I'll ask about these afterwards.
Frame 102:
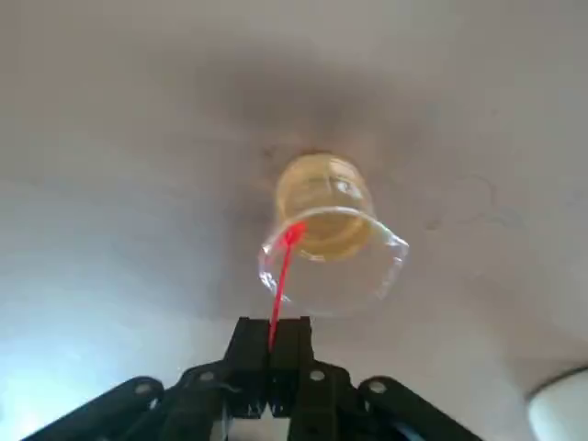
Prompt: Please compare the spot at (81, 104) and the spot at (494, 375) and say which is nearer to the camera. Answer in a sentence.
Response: Between the spot at (81, 104) and the spot at (494, 375), the one more in the foreground is the spot at (81, 104).

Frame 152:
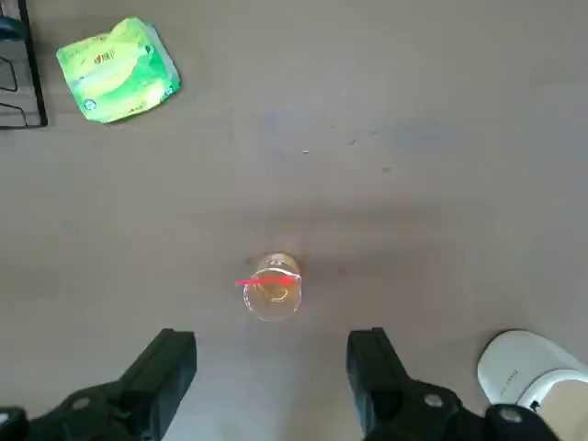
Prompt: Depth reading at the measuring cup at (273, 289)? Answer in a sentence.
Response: The measuring cup at (273, 289) sits 52.7 cm from the camera.

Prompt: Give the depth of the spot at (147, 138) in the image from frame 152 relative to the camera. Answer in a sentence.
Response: The camera is separated from the spot at (147, 138) in the image from frame 152 by 54.0 cm.

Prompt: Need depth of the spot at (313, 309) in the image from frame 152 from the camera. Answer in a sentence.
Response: The distance between the lens and the spot at (313, 309) in the image from frame 152 is 58.3 cm.

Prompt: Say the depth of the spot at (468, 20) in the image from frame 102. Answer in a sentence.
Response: From the look of it, the spot at (468, 20) in the image from frame 102 is 21.9 cm from the camera.

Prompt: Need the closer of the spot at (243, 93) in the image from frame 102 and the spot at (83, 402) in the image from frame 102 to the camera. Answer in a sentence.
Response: Between the spot at (83, 402) in the image from frame 102 and the spot at (243, 93) in the image from frame 102, the nearer to the camera turns out to be the spot at (243, 93) in the image from frame 102.

